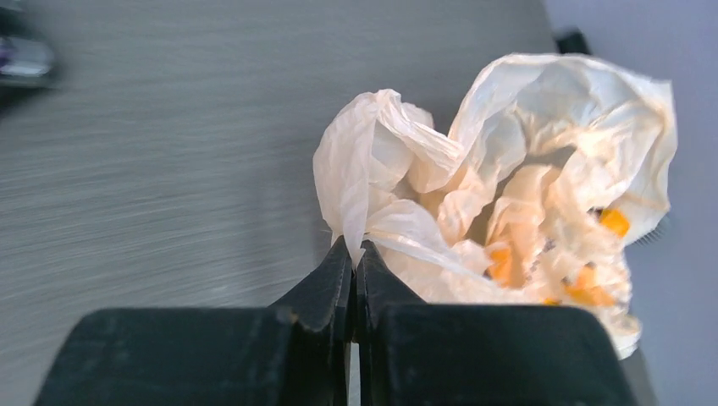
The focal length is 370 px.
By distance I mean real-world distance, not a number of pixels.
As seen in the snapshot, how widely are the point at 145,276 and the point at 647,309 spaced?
0.479 meters

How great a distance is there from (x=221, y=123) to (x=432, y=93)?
0.193m

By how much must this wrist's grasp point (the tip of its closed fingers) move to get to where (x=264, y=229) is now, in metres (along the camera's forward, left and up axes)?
(0.148, 0.075, -0.004)

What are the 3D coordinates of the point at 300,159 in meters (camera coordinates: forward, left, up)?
(0.312, 0.052, 0.038)

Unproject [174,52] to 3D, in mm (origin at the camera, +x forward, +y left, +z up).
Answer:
(303, 156, 127)

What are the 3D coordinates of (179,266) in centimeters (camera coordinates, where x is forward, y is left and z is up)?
(28.0, 13.9, -4.8)

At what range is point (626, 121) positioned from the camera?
246 mm

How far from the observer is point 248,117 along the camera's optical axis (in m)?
0.308

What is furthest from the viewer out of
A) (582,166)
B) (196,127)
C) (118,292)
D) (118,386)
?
(196,127)

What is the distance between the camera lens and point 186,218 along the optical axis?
0.939 ft

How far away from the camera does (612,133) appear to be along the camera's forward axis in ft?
0.815

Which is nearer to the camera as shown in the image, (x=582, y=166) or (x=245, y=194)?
(x=582, y=166)

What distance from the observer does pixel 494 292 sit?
0.195 meters

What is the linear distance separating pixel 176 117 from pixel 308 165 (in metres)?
0.113

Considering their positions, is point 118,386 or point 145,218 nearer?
point 118,386

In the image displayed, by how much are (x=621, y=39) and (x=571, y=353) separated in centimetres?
44.5

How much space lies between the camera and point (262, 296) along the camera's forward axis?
0.950 feet

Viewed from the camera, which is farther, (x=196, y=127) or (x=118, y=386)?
(x=196, y=127)

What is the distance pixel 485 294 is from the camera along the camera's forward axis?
19.2 centimetres

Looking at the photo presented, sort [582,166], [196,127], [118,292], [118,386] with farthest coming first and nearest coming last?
[196,127], [118,292], [582,166], [118,386]

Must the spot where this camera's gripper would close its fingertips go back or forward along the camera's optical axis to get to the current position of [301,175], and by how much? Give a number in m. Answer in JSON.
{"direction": "forward", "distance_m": 0.161}

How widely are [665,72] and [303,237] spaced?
357 millimetres

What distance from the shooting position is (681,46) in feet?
1.032

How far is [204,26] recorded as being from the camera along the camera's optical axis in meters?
0.311

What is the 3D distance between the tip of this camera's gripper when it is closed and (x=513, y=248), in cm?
14.5

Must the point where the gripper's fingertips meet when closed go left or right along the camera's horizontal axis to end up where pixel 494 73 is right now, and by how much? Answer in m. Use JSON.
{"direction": "right", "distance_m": 0.085}

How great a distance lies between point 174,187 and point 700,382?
1.671ft
